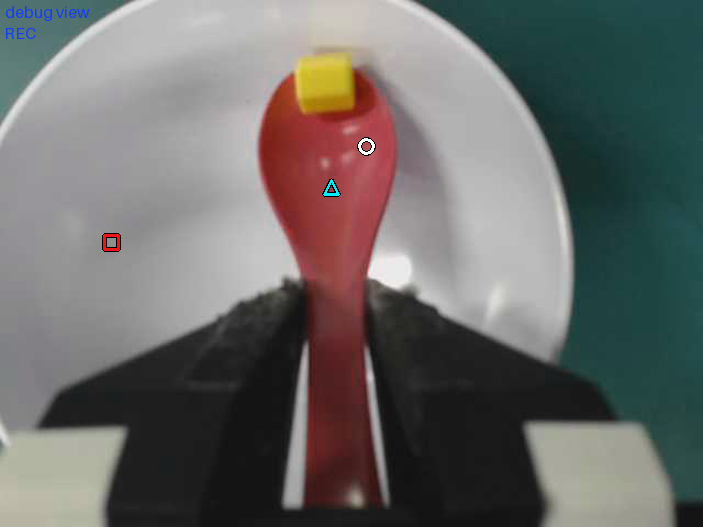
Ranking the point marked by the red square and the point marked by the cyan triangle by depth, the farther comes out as the point marked by the red square.
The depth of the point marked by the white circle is 19 centimeters.
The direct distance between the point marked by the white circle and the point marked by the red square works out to 9 centimeters.
